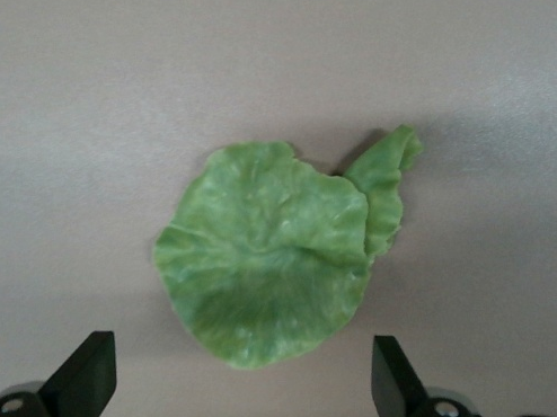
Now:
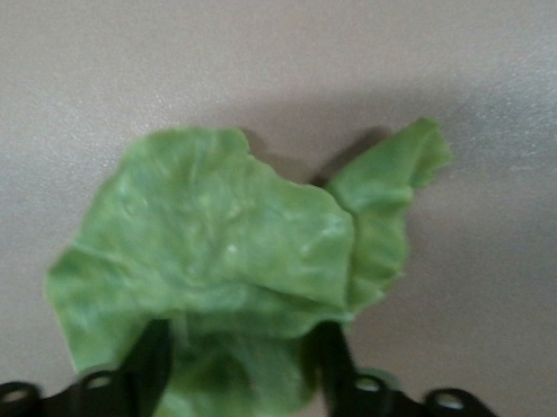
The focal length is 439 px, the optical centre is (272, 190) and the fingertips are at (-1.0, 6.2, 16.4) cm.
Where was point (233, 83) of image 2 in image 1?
[276, 102]
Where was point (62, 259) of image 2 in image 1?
[163, 234]
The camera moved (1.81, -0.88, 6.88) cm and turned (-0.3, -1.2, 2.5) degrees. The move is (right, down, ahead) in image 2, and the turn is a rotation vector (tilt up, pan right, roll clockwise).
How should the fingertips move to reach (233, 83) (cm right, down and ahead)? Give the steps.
Match in image 1: (276, 102)
Lens distortion: small
Without the rotation = (276, 102) rotated by (0.3, 1.2, -2.5) degrees = (281, 99)
Shift in x = 281 - 233 = 48 px
Pixels from centre = 281 - 272 = 9 px
Depth = (focal length * move right - pixels from centre * move ahead) / shift = (439 * 1.81 - 9 * 6.88) / 48 = (794.59 - 61.92) / 48 = 732.67 / 48 = 15.3 cm
Right of the camera = (x - centre x) * depth / focal length = (233 - 272) * 15.3 / 439 = -1.4 cm
Down from the camera = (y - centre y) * depth / focal length = (83 - 190) * 15.3 / 439 = -3.7 cm
From the fingertips = (right, down, depth) - fingertips = (-1.4, -3.7, 15.3) - (-1.0, 6.2, 16.4) = (-0.4, -9.9, -1.1) cm
If I closed now, would that point be between the fingertips? no
